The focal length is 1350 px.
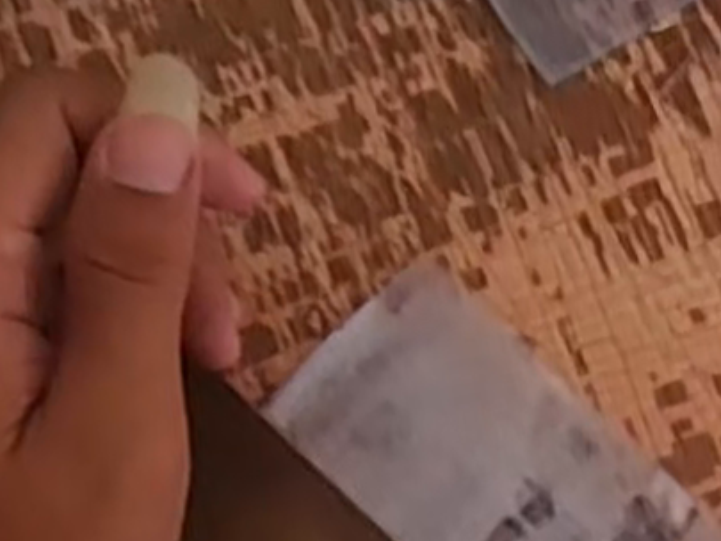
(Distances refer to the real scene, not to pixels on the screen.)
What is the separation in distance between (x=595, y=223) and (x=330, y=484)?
0.296 ft

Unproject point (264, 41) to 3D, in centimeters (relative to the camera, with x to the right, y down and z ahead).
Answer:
(-2.4, -5.9, 35.6)

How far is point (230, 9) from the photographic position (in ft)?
1.180

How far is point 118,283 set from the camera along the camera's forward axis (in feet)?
0.868

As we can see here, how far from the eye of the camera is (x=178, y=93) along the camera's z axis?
0.267 metres

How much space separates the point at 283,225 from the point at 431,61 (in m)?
0.057

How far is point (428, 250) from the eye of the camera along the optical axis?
33.4 centimetres

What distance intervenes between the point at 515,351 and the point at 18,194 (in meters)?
0.121

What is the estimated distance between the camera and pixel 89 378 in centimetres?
26.0

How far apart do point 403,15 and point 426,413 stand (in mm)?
105

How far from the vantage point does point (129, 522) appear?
0.863 feet

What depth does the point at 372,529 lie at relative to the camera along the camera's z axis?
0.314 meters

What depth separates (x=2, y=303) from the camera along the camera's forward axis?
262mm

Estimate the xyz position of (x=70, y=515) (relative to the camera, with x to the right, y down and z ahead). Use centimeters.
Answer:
(-5.2, 4.4, 25.6)

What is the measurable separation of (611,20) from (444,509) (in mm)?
133

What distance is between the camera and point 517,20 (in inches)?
13.66

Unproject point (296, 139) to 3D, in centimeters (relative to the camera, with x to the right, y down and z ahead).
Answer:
(-1.5, -3.3, 34.7)
